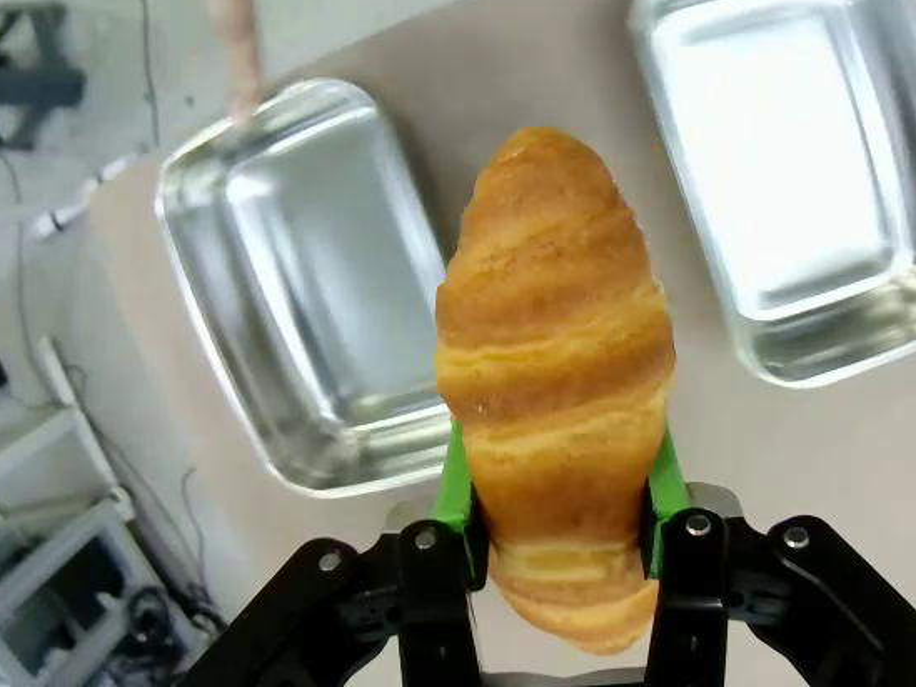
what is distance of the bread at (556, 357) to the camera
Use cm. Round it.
12

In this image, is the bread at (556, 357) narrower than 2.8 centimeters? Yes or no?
no

